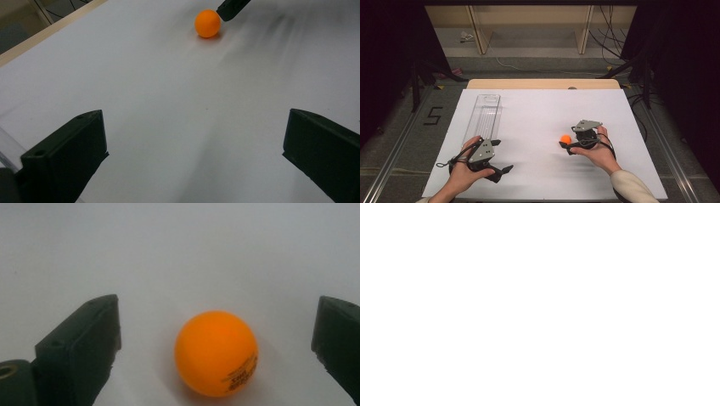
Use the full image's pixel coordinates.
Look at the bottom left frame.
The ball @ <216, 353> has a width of 37 mm.
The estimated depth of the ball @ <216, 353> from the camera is 108 mm.
